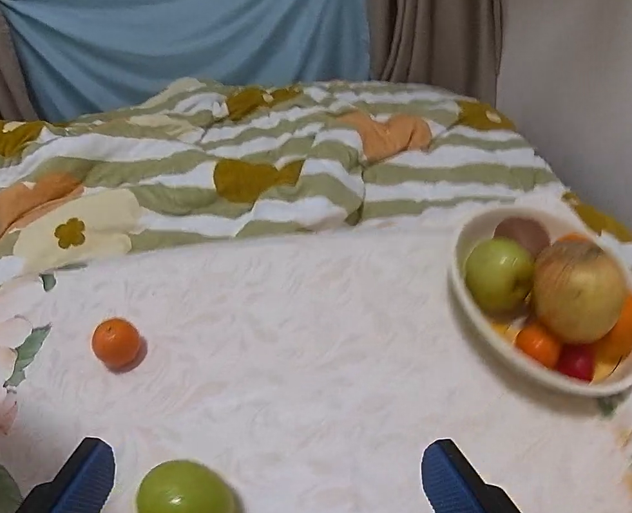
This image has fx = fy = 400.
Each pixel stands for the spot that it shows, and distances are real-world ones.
The Euclidean distance from the point at 103,379 to the point at 215,89 measures 1.099 m.
The point at 301,353 lies at roughly 0.273 m from the camera.
Looking at the point at 103,379 and the point at 215,89, the one further back is the point at 215,89.
The point at 396,152 lies at roughly 0.870 m from the camera.
Depth comparison of the point at 490,253 and the point at 84,305: the farther is the point at 84,305.
